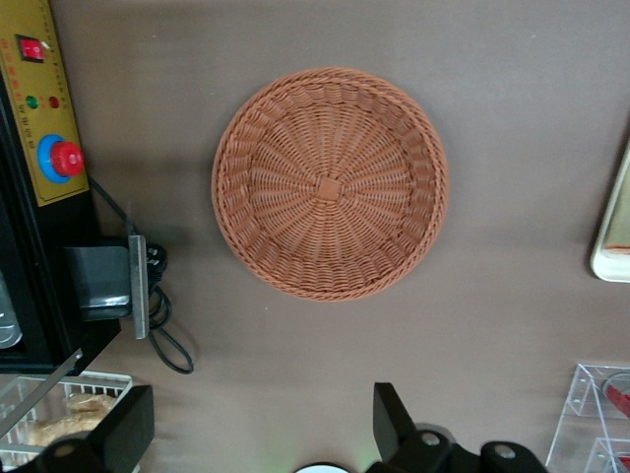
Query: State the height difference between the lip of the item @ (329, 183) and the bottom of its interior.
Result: 4.5 cm
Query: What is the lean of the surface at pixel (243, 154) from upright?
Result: 36 degrees
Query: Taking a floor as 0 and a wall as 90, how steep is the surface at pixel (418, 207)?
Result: 56 degrees
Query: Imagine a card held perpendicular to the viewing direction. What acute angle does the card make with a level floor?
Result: 19 degrees
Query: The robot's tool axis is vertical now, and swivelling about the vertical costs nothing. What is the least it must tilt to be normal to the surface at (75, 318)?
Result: 83 degrees
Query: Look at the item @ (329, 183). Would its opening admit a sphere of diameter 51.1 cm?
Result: no
